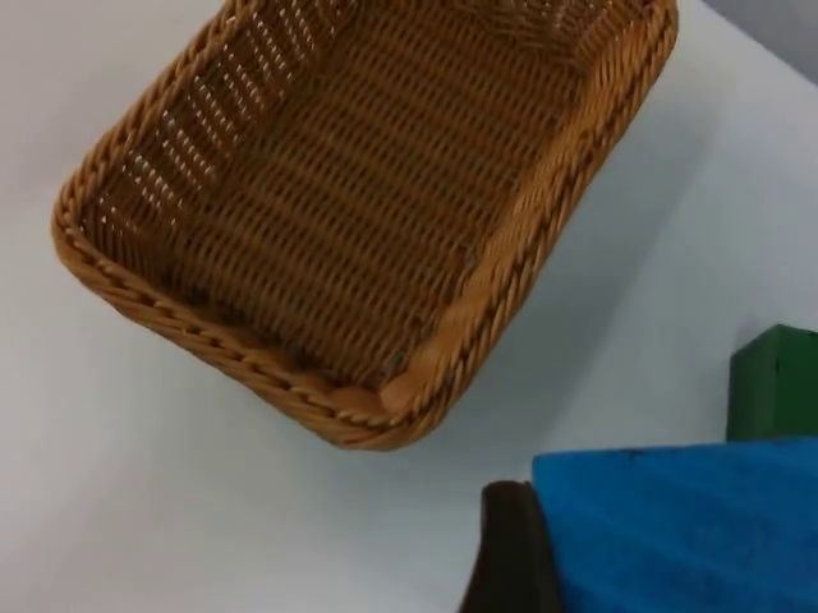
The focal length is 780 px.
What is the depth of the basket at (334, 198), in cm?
36.8
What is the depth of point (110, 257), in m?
0.35
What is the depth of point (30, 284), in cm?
39.1
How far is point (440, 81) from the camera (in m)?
0.44
